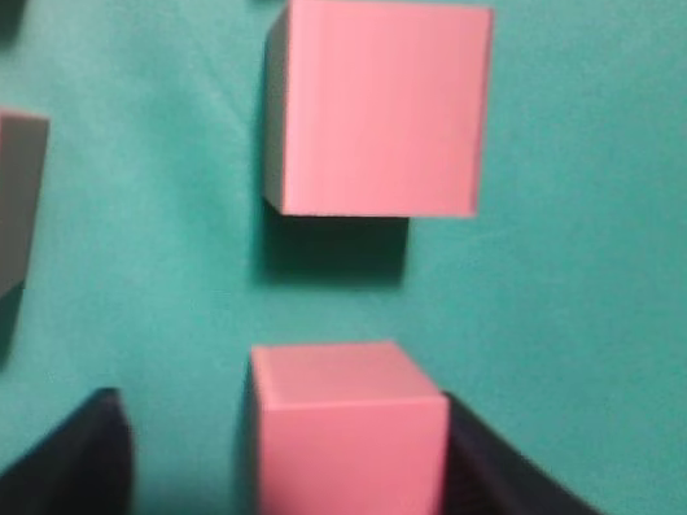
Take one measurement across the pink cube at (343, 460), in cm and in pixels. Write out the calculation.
Physical size ≈ 3.1 cm
Endpoints: (255, 464), (447, 456)
Apparent size = √((447 - 255)² + (464 - 456)²) = 192 px
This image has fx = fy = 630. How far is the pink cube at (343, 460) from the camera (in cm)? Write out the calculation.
Distance from the camera = focal length × physical size / apparent size = 630 × 3.1 / 192 = 10.2 cm
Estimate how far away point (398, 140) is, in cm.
9.4
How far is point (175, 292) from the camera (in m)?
0.123
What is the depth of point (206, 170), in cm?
12.0
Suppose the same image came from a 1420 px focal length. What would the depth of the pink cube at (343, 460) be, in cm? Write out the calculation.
Distance from the camera = focal length × physical size / apparent size = 1420 × 3.1 / 192 = 22.9 cm
